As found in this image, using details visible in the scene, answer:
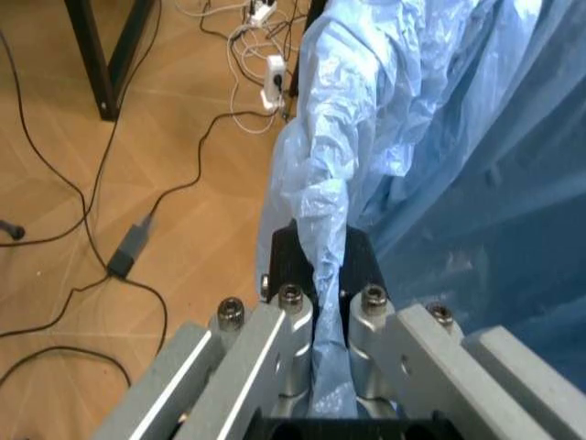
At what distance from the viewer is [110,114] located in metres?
1.12

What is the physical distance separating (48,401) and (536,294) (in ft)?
3.21

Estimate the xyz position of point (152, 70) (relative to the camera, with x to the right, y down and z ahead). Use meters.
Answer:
(-0.625, -0.503, 1.312)

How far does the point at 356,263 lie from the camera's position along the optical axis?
0.11 metres

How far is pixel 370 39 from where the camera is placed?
119mm

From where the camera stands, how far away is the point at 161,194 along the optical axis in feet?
3.42

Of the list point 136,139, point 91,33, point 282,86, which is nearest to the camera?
point 91,33

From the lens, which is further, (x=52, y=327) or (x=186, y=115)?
(x=186, y=115)

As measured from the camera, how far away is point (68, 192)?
0.98 meters

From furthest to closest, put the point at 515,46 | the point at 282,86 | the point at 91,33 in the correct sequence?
the point at 282,86 > the point at 91,33 > the point at 515,46

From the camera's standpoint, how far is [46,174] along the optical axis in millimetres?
993

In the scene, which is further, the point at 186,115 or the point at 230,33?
the point at 230,33

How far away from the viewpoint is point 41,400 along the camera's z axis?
2.379ft

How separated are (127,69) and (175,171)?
45.1cm

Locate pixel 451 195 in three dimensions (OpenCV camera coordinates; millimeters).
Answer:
(102, -12, 189)

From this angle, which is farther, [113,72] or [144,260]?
[113,72]

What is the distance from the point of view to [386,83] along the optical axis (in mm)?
127

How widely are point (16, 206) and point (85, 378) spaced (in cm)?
50.3

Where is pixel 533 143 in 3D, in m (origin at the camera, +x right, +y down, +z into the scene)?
(0.134, -0.032, 0.165)

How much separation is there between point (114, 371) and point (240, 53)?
1.18m

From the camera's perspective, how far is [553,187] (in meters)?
0.17

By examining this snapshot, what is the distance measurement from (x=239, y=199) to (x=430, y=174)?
960mm

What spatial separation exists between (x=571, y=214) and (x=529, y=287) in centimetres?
4.0
